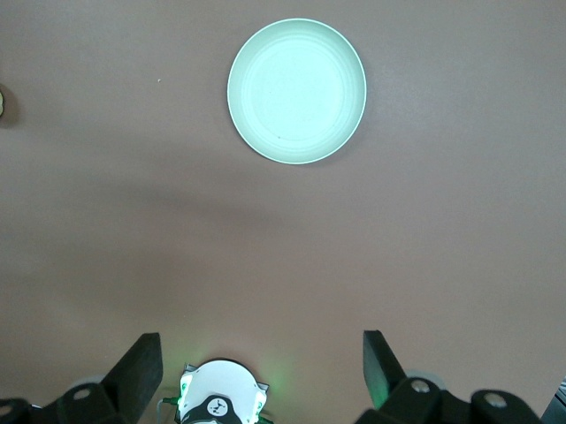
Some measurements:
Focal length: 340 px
From this vantage point, how far off is the spot at [296, 260] (centimetres)? Roughly is fine. -> 65 cm
How far away does the spot at [178, 78] sit from the point where this was shot (centimetres)? Roughly is fine. -> 58 cm
is the camera less than 30 cm away from the spot at [211, 190]
Write 1 for yes and 0 for no. -> 0
Work out how far the spot at [178, 78] is from the spot at [3, 141]. Use centimetres. Roughly is fine. -> 35 cm
Work out how far the spot at [221, 73] is from the camera's viewpoint. Use centimetres. Roughly is fine. -> 57 cm
Which one's further back, the spot at [362, 407] or the spot at [251, 13]? -> The spot at [362, 407]
The spot at [3, 141] — depth (centimetres)? Roughly is fine. -> 62 cm
What's the length of the vector from the spot at [251, 13] to the spot at [211, 190] (centimetres)? Roughly is fine. -> 30 cm
